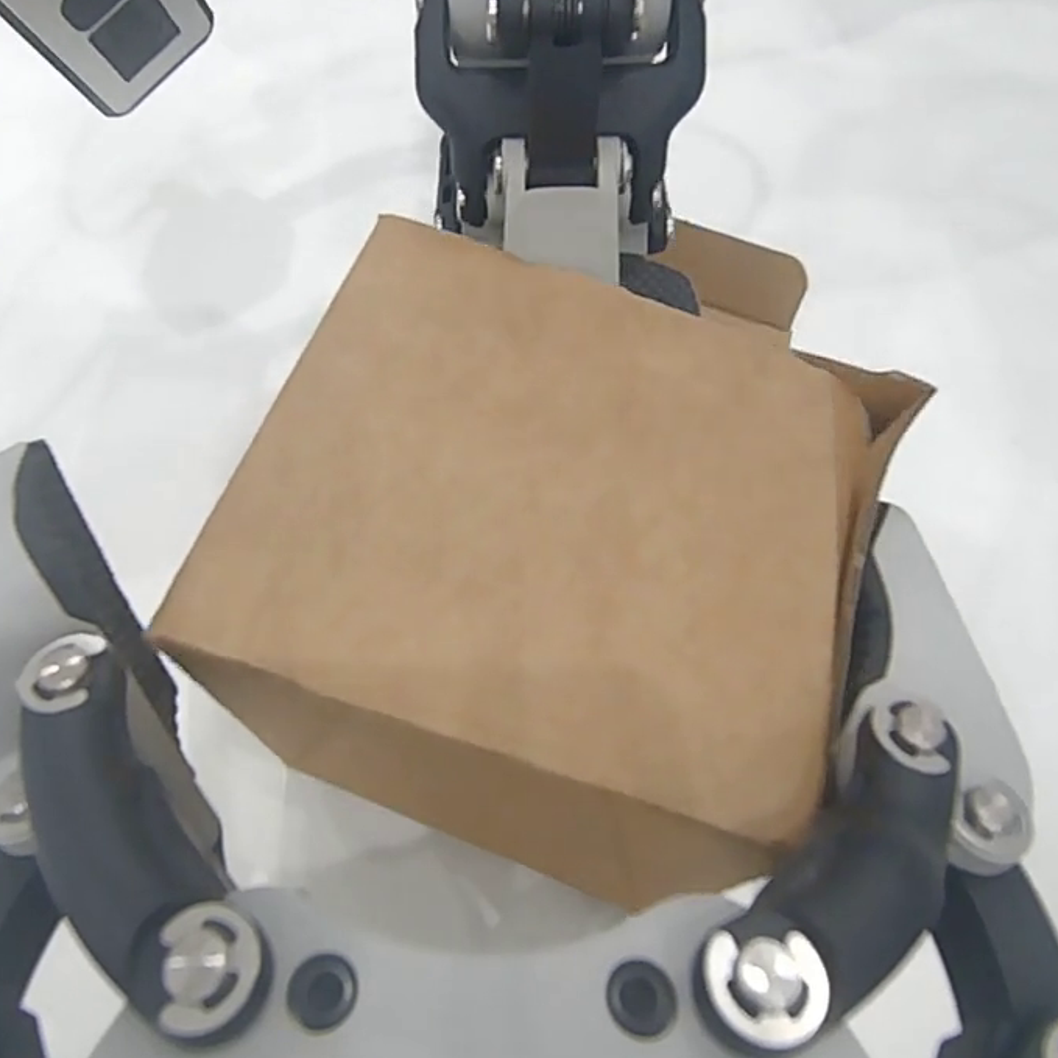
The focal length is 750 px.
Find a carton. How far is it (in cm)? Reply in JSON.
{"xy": [529, 510], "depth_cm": 10.0}
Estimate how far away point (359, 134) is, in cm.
25.9
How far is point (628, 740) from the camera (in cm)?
8.6
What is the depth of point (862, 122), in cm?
28.1
